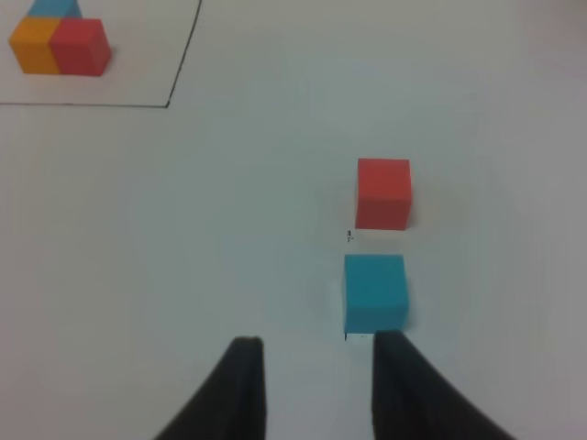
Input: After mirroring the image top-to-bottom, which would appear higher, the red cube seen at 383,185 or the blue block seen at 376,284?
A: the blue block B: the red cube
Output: A
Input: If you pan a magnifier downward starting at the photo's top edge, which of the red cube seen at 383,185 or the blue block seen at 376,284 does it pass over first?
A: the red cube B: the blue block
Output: A
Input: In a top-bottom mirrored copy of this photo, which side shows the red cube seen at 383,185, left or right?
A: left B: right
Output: B
